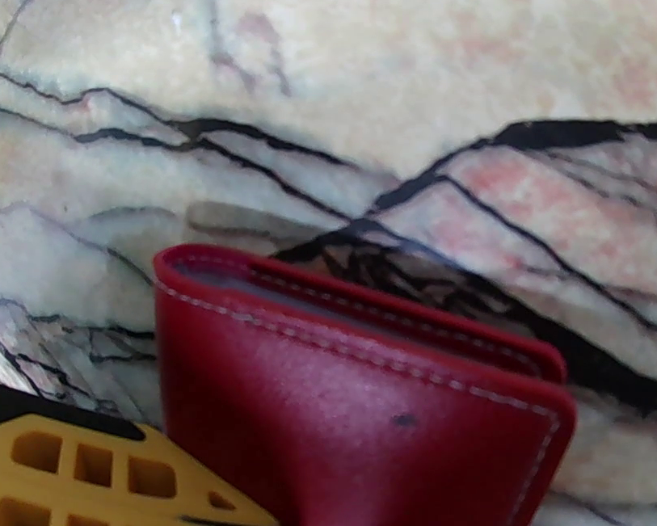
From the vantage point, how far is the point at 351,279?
0.305 feet

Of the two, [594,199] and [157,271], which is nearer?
[594,199]

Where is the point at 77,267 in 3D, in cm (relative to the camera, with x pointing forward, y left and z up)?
(12.7, 6.4, 0.0)

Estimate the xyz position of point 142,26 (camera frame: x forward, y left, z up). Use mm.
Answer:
(99, 38, 49)

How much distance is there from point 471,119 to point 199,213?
0.055 meters

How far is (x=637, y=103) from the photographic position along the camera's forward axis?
64 mm

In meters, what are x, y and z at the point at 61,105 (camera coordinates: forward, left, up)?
(0.115, 0.065, 0.039)

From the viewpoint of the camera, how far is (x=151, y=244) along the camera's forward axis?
0.369 feet

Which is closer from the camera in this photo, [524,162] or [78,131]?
[524,162]

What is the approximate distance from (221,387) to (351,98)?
53mm

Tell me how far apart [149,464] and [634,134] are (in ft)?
0.338

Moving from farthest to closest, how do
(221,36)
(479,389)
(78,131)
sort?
(78,131)
(221,36)
(479,389)

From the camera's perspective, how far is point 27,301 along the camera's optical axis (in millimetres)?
145

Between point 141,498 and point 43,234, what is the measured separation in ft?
0.260

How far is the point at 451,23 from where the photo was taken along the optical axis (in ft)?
0.241

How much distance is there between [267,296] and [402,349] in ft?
0.082

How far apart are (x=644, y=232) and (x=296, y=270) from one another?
2.25 inches

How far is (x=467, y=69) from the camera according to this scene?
2.94 inches

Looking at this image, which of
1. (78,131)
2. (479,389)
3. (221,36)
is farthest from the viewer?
(78,131)

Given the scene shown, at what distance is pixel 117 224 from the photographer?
11.6 cm

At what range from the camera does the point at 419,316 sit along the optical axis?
0.083 metres

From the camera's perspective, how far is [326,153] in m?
0.089
